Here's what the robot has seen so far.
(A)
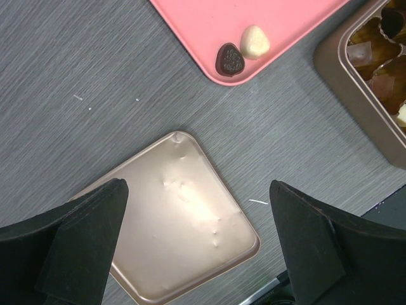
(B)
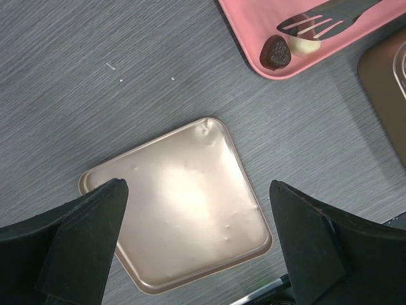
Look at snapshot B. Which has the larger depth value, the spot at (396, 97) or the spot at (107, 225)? The spot at (396, 97).
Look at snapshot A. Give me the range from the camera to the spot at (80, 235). 9.2 centimetres.
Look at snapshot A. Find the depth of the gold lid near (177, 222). 31.1 centimetres.
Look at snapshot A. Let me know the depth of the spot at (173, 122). 28.4 centimetres.
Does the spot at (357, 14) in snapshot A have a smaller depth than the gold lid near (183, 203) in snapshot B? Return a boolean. True
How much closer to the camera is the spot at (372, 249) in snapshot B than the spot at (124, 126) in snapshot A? 22.4 centimetres.
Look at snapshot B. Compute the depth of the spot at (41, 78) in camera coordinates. 26.6 centimetres.
